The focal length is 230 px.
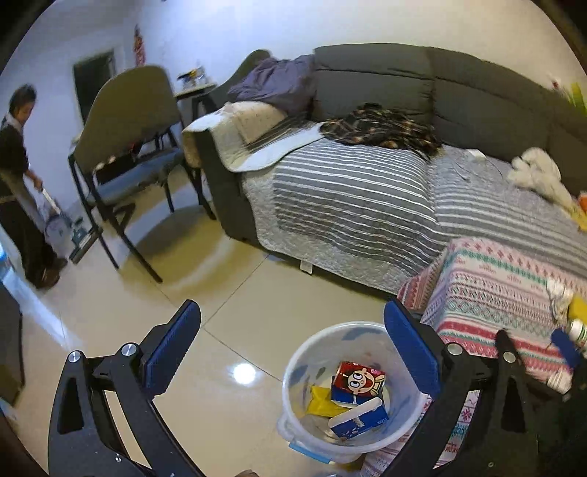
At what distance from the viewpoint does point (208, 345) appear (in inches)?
24.18

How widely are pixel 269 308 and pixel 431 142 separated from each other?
76.6 centimetres

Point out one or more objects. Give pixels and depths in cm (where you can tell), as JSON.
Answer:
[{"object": "person", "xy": [18, 176]}, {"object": "yellow wrapper", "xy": [321, 402], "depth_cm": 30.9}, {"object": "blue carton", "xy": [361, 420], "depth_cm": 26.5}, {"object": "patterned cloth-covered table", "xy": [488, 290]}, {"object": "red cartoon carton", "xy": [358, 380], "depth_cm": 31.3}, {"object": "white trash bucket", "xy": [294, 371], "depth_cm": 26.2}]

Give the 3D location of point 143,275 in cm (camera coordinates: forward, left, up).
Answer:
(87.1, 69.3, -16.4)

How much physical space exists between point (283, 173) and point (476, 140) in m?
0.756

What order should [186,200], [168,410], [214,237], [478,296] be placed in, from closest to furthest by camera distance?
[478,296], [168,410], [214,237], [186,200]

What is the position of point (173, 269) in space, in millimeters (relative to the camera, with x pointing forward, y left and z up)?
(886, 524, -128)

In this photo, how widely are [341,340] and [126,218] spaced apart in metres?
1.605

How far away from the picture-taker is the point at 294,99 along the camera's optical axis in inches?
30.43

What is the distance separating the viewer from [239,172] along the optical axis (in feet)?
2.158

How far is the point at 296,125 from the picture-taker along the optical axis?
846mm

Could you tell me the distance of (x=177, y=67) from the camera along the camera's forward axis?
4.687ft

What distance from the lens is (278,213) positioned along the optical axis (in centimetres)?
66.0

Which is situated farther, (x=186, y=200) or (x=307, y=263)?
(x=186, y=200)

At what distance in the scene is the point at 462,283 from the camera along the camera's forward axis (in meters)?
0.299

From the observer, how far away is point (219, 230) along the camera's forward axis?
104.7cm

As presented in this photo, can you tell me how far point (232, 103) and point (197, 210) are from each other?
728mm

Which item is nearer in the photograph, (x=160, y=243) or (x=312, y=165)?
(x=312, y=165)
